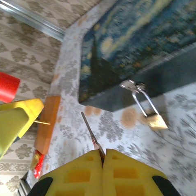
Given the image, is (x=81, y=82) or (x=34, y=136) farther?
(x=34, y=136)

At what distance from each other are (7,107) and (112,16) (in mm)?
236

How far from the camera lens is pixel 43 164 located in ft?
1.867

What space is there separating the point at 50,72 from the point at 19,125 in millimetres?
721

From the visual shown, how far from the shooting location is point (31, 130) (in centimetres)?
76.1

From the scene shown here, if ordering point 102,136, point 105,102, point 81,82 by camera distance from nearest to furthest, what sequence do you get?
1. point 105,102
2. point 81,82
3. point 102,136

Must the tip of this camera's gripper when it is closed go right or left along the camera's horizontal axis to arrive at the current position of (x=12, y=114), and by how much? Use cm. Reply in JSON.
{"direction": "left", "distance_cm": 7.8}

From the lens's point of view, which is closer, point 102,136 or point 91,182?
point 91,182

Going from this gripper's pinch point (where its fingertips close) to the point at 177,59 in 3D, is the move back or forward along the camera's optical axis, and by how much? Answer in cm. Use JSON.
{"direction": "forward", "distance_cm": 8.2}

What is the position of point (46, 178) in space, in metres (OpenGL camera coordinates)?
(-0.020, -0.032, -0.063)

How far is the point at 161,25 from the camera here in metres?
0.194

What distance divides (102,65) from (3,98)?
340mm

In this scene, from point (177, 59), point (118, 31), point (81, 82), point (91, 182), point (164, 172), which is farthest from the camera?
point (81, 82)

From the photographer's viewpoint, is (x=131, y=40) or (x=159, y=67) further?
(x=131, y=40)

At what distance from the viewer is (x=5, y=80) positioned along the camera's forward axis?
449 mm

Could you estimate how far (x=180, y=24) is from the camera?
0.567 ft

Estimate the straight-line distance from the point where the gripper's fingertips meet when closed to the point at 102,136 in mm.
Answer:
270

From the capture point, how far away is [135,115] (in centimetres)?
30.1

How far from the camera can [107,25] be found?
29.9 cm

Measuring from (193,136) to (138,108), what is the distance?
0.107 metres

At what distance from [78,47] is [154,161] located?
48.3cm

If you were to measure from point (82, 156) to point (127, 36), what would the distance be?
209mm

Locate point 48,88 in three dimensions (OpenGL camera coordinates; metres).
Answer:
(-0.253, 0.049, -0.815)

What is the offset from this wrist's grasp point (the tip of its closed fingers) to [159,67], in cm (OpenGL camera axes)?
(7.1, 7.2, -9.6)

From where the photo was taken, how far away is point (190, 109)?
223 millimetres

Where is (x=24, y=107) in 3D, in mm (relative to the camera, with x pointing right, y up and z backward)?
(-105, -13, -227)

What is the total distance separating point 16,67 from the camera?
2.390 ft
